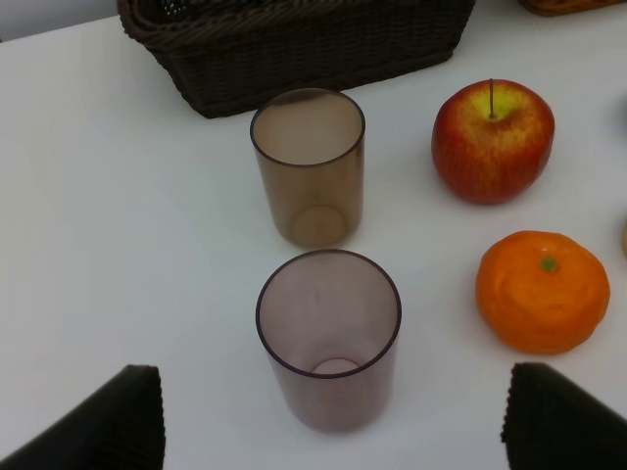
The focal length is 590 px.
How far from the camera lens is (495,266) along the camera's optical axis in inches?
14.55

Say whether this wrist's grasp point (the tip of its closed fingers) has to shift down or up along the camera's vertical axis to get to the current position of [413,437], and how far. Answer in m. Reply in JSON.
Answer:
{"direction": "down", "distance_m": 0.089}

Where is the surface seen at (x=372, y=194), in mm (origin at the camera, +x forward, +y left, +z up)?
(469, -43, 35)

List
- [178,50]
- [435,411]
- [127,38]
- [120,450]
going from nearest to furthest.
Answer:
1. [120,450]
2. [435,411]
3. [178,50]
4. [127,38]

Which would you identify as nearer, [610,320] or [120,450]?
[120,450]

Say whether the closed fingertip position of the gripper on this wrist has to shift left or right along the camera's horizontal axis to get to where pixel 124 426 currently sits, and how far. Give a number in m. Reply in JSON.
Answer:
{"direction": "left", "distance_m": 0.036}

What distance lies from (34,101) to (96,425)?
0.506 meters

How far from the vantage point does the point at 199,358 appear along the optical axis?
1.265 ft

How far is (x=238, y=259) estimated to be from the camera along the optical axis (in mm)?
431

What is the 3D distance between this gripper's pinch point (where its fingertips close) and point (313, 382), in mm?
169

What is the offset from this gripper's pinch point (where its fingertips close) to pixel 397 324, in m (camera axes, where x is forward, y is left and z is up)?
(0.171, -0.036, -0.013)

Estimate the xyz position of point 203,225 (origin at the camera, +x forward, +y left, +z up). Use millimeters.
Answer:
(448, 87, 10)

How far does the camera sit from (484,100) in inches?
16.26

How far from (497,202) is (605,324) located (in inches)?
4.37

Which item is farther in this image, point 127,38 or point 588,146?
point 127,38

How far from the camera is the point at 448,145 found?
1.383 feet

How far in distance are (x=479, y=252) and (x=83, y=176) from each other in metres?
0.312

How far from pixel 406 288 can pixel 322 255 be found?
11.8 centimetres

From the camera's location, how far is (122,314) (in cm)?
40.2

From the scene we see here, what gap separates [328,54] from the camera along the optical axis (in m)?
0.499

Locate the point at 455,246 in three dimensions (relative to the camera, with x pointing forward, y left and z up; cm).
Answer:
(43.9, -10.0, -0.6)

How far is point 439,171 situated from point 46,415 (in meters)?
0.312

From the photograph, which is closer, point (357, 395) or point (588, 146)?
point (357, 395)

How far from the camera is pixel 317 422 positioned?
0.343m

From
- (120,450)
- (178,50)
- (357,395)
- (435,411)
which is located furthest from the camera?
(178,50)

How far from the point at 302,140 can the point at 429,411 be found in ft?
0.636

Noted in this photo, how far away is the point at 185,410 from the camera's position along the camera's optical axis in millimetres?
368
